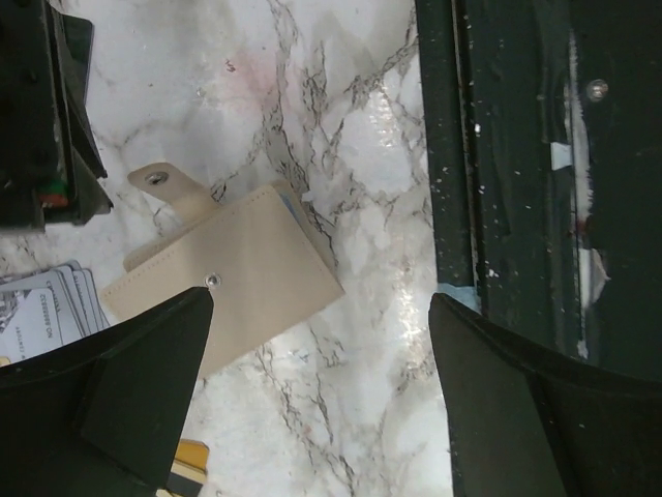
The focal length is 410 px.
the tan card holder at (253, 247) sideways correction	37 millimeters left
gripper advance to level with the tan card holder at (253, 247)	63 millimeters
